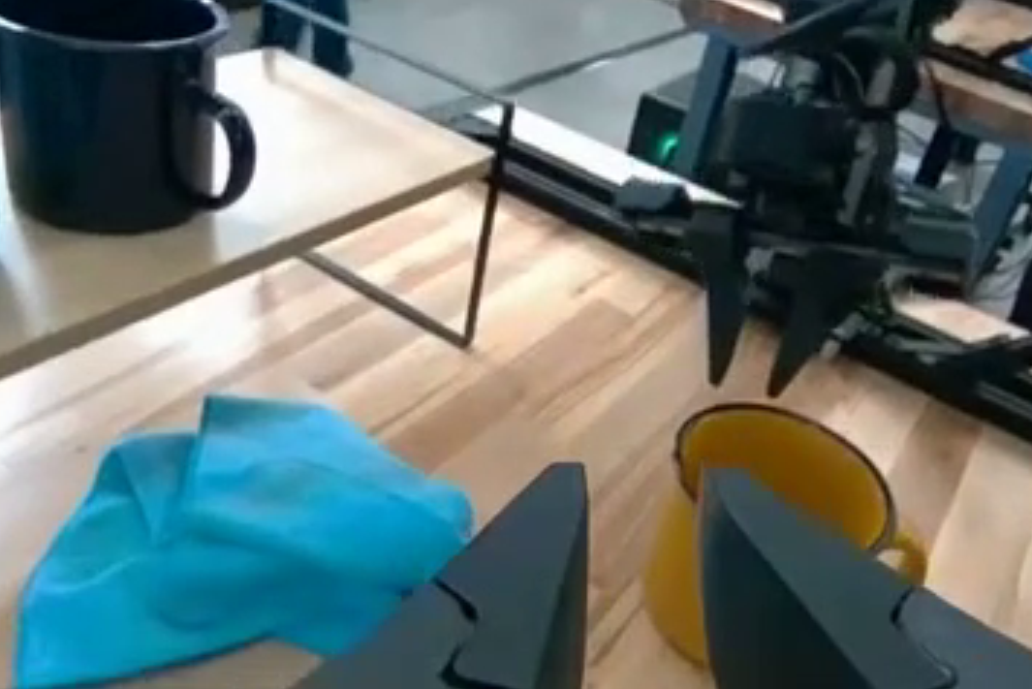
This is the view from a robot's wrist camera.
A vertical line sweeps across the photo from left to right. Which does it reach last, the black mug located at <82, 170> or the amber-yellow mug located at <760, 440>? Answer in JSON.
Answer:
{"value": "the amber-yellow mug"}
After a horizontal flip of the image, would the amber-yellow mug located at <760, 440> sit on the right side of the black mug located at <82, 170>? Answer in JSON.
Answer:
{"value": "no"}
